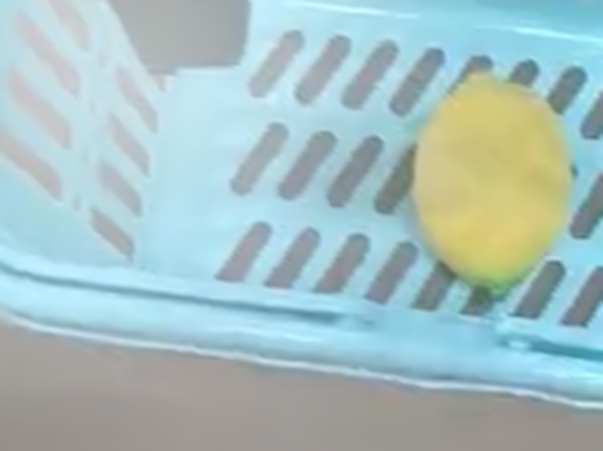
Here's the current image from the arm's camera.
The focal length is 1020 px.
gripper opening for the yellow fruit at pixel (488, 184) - 62 mm.
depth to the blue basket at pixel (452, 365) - 265 mm.
